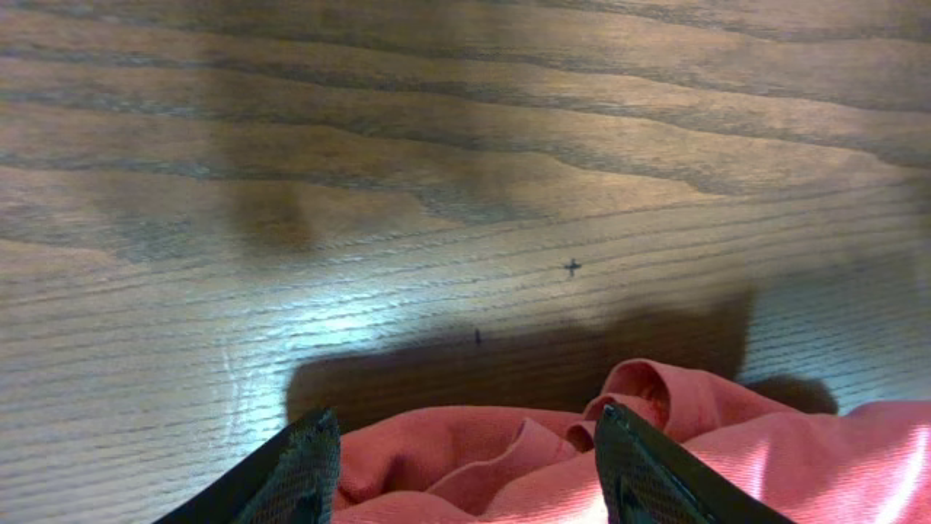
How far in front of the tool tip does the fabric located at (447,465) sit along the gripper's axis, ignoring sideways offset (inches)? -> 1.0
